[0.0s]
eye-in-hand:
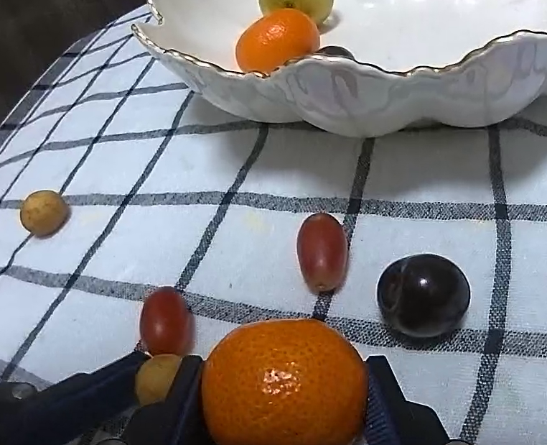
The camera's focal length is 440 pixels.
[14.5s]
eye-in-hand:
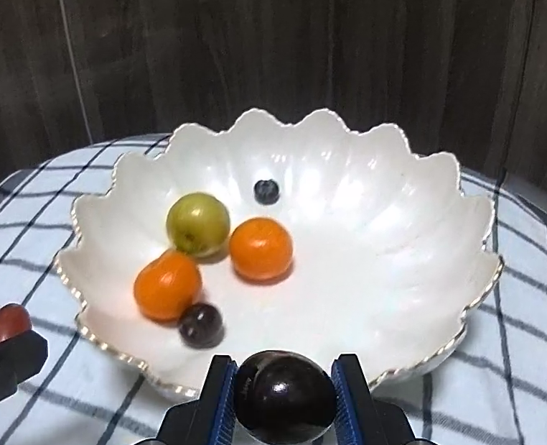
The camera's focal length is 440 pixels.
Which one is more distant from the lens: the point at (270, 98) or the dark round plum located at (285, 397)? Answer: The point at (270, 98) is deeper.
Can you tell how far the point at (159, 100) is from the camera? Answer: Close to 66 centimetres.
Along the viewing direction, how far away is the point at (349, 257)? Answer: Estimated at 33 centimetres.
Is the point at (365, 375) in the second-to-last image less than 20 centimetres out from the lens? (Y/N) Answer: Y
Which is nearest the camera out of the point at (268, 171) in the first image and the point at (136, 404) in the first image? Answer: Pretty sure it's the point at (136, 404) in the first image.
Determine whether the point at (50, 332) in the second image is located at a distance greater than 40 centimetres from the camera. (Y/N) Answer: N
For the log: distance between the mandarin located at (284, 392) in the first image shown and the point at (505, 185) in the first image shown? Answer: Roughly 12 centimetres in a straight line.
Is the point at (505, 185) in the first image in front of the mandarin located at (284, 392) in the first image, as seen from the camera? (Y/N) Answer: N
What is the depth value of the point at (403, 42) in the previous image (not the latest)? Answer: It's about 24 centimetres away.
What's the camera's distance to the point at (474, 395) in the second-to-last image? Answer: The depth is 11 centimetres.
